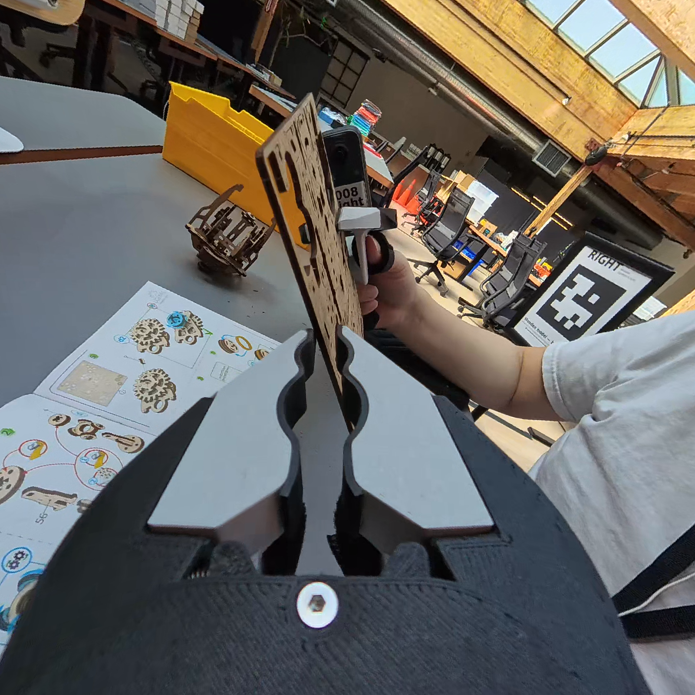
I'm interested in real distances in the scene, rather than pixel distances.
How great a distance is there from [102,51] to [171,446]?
3.593m

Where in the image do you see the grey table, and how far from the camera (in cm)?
[24, 260], 24.7 cm

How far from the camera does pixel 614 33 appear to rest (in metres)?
5.257

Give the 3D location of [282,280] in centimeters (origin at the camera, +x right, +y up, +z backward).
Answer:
(-8.8, 8.9, -46.5)

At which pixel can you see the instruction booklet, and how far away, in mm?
(114, 387), 209 mm

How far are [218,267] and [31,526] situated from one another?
277mm

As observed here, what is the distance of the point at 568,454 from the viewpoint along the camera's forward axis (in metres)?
0.372

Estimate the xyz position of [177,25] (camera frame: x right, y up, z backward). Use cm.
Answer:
(-128.5, 240.3, -264.6)

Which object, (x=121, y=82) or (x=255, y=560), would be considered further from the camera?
(x=121, y=82)

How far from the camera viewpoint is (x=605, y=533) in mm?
311

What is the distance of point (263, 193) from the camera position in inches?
21.98

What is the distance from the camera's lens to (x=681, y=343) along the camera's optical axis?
1.169ft

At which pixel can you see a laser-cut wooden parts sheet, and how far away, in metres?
[308, 215], 0.155 metres

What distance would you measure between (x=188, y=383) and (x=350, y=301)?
0.130m

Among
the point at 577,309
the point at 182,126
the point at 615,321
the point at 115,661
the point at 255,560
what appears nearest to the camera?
the point at 115,661

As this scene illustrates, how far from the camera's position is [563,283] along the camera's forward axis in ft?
3.105

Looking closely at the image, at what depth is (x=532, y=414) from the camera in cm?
46.4

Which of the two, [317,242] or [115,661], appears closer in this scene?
[115,661]

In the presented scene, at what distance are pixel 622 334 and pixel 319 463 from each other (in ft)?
1.227

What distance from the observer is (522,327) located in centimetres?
101.4

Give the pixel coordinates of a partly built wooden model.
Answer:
(227,233)
